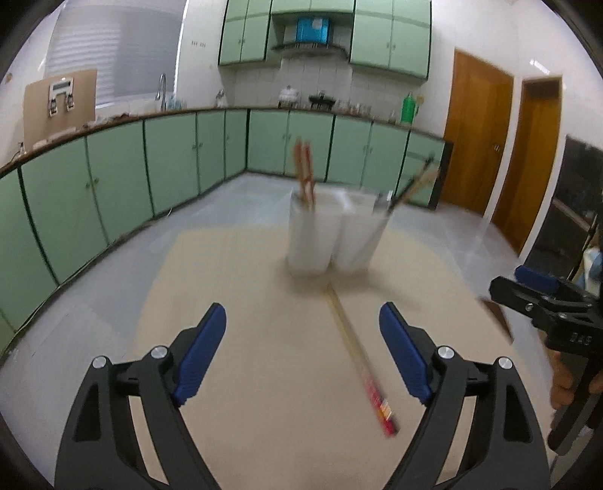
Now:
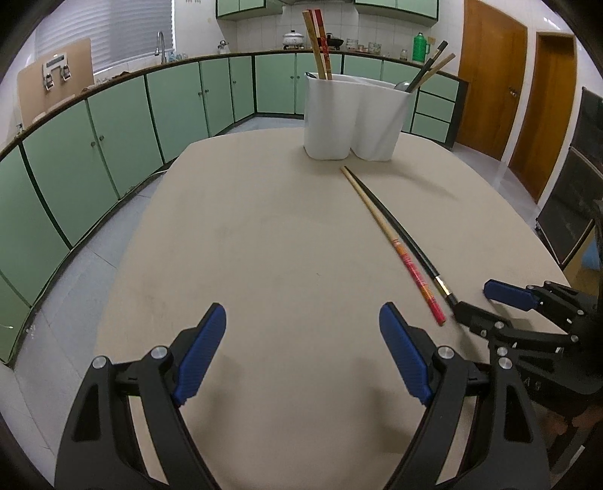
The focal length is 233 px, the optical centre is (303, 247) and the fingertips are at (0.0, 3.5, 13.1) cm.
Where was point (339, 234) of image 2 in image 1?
[312, 366]
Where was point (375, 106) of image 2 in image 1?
[354, 229]
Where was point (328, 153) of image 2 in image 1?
[308, 271]
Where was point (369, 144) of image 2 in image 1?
[346, 256]
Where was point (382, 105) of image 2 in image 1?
[360, 228]
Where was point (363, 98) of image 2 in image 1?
[343, 224]
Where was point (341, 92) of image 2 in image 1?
[323, 222]
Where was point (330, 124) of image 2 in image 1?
[310, 250]
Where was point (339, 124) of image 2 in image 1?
[320, 248]
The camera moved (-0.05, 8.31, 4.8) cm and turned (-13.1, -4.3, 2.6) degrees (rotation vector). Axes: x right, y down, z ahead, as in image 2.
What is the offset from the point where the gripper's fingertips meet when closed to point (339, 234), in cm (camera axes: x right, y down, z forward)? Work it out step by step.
In image 1: (312, 366)
Lens distortion: too large to triangulate
Estimated depth ≈ 20.3 cm
Right of the camera = (x - centre x) * depth / focal length = (339 - 303) * 20.3 / 233 = 3.1 cm
Down from the camera = (y - centre y) * depth / focal length = (234 - 247) * 20.3 / 233 = -1.1 cm
From the fingertips = (right, down, depth) - fingertips = (3.1, -1.1, 20.3) - (0.0, 3.5, 13.1) = (3.1, -4.6, 7.2) cm
Between the fingers? no
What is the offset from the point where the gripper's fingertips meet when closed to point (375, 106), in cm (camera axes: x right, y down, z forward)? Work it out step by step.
In image 1: (354, 229)
Lens distortion: too large to triangulate
Estimated depth ≈ 25.0 cm
Right of the camera ≈ 9.4 cm
Down from the camera ≈ -18.1 cm
From the fingertips = (right, down, depth) - fingertips = (9.4, -18.1, 25.0) - (0.0, 3.5, 13.1) = (9.4, -21.6, 11.9) cm
Between the fingers? no
